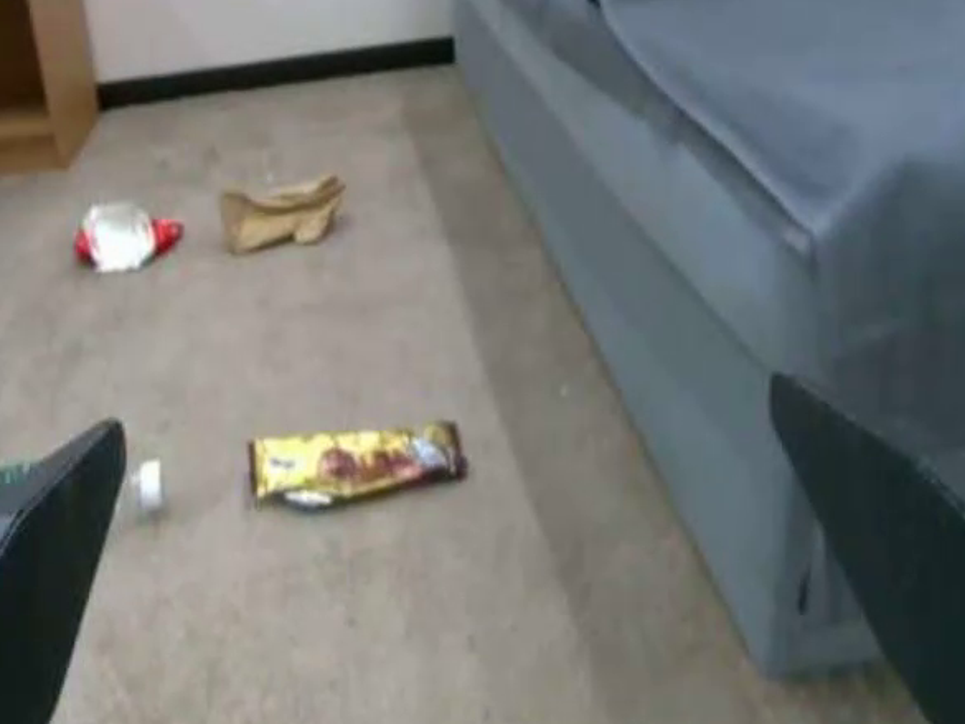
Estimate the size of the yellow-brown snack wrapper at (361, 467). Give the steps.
Real span ~ 20.0 cm
Edges: (252, 477), (464, 458)
Apparent span = sqrt((464 - 252)**2 + (477 - 458)**2) = 213 px
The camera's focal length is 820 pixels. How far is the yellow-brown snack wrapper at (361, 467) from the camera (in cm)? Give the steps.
Distance = focal length * real span / apparent span = 820 * 20.0 / 213 = 77.0 cm
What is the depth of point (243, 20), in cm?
182.7
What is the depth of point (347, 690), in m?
0.595
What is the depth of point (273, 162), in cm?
148.9
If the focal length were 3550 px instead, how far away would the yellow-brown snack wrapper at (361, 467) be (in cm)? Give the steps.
Distance = focal length * real span / apparent span = 3550 * 20.0 / 213 = 333.3 cm
